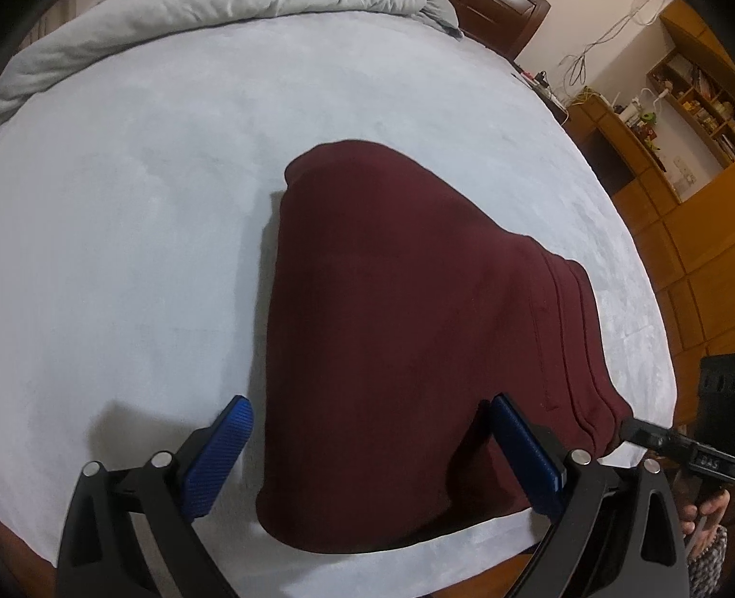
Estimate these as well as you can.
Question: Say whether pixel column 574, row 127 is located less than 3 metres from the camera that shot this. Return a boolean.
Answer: true

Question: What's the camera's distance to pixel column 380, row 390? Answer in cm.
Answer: 10.2 centimetres

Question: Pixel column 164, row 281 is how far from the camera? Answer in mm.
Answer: 149 millimetres

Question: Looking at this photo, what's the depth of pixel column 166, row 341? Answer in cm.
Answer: 13.7 centimetres

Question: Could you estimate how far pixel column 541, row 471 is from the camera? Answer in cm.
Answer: 6.1 centimetres

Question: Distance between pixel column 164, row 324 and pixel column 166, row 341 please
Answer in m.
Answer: 0.011 metres

